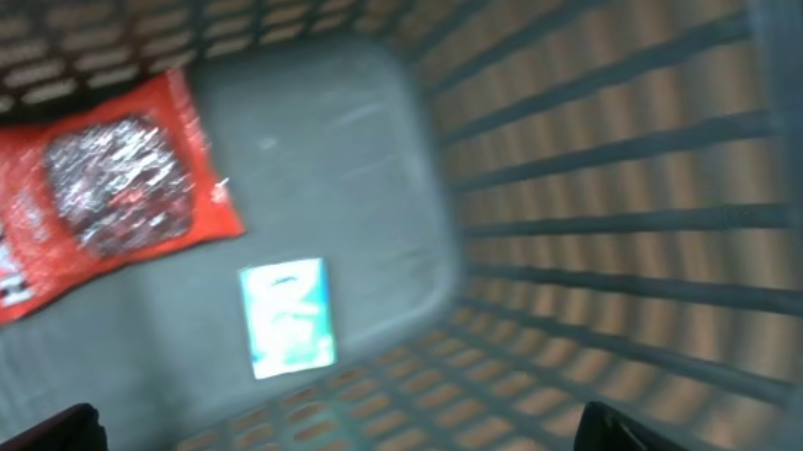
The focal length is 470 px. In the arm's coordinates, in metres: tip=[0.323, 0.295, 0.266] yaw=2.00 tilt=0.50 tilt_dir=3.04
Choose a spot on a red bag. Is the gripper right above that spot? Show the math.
Red bag: pixel (54, 202)
Where the gripper would land: (247, 301)
Gap right in the picture ≈ -0.111 m
Gap up in the picture ≈ 0.061 m
Picture right, in the arm's axes = (cos(yaw), sin(yaw)) = (cos(2.00), sin(2.00)) = (-0.416, 0.909)
Picture up, in the arm's axes = (-sin(yaw), cos(yaw)) = (-0.909, -0.416)
Move = gap right × picture right + gap up × picture up = -0.111 × (-0.416, 0.909) + 0.061 × (-0.909, -0.416) = (-0.009, -0.126) m
New position = tip + move = (0.323, 0.295) + (-0.009, -0.126) = (0.314, 0.169) m
Length of the move = √((-0.009)² + (-0.126)²) = 0.126 m
Lined up (within 0.02 m)? 0.126 ≥ 0.02, so no
